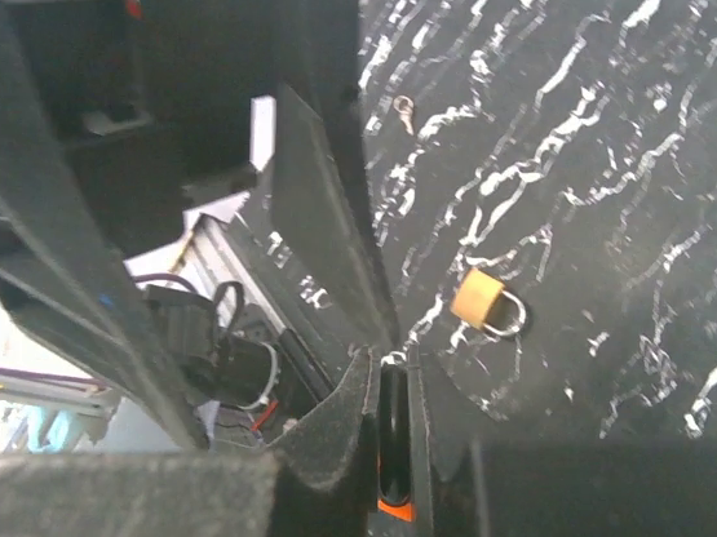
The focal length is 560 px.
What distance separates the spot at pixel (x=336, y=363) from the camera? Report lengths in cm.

~49.3 cm.

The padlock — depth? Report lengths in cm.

~38.7 cm.

